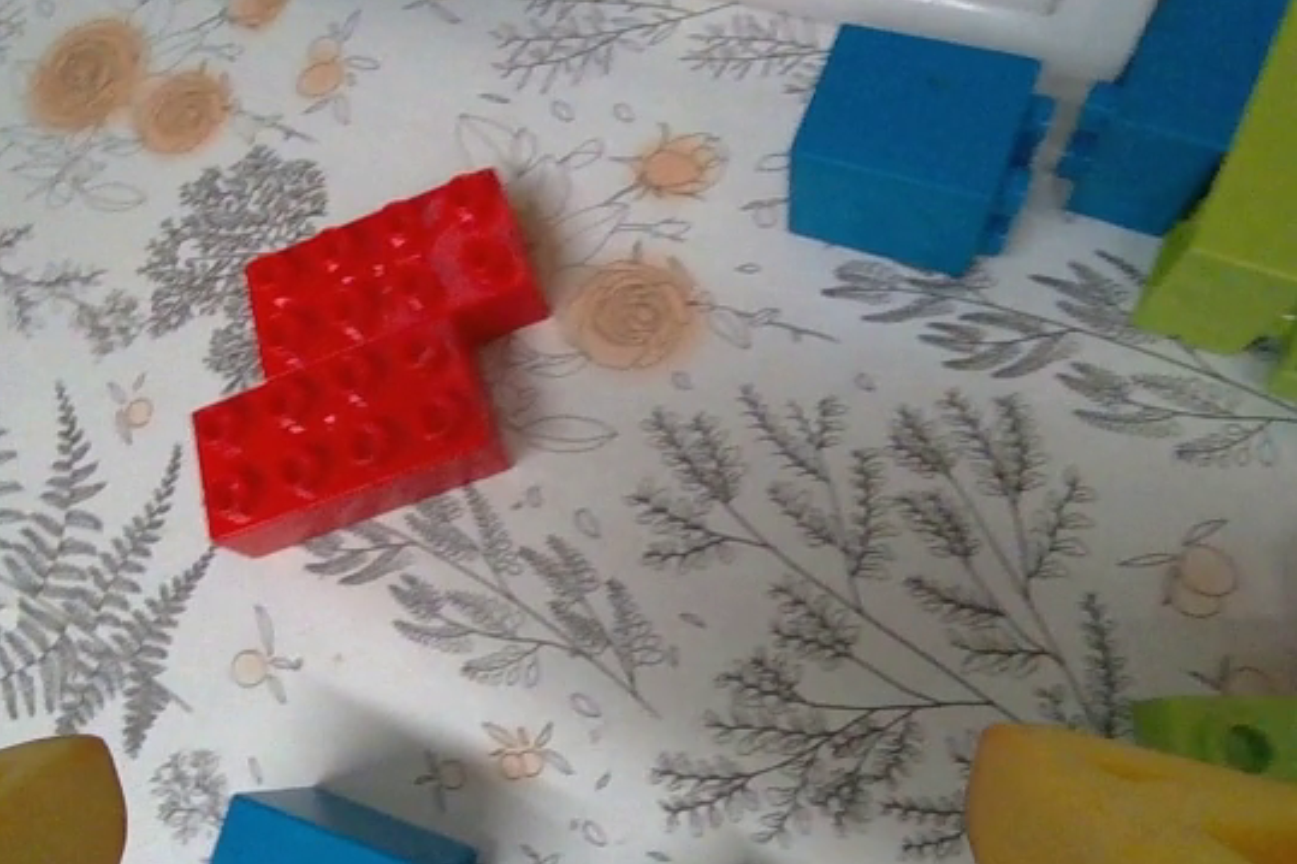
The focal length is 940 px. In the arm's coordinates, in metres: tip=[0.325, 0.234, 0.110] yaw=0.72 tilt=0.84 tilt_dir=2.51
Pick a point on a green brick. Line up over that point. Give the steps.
Green brick: pixel (1228, 241)
Where the gripper would land: (662, 782)
Error right in the picture ≈ 0.105 m
Error up in the picture ≈ 0.081 m
Picture right, in the arm's axes = (cos(yaw), sin(yaw)) = (cos(0.72), sin(0.72)) = (0.752, 0.659)
Picture up, in the arm's axes = (-sin(yaw), cos(yaw)) = (-0.659, 0.752)
Move = error right × picture right + error up × picture up = 0.105 × (0.752, 0.659) + 0.081 × (-0.659, 0.752) = (0.026, 0.130) m
Goal = tip + move = (0.325, 0.234) + (0.026, 0.130) = (0.351, 0.364) m
Distance to move = √(0.026² + 0.130²) = 0.133 m
Already lined up (within 0.02 m)? 0.133 ≥ 0.02, so no
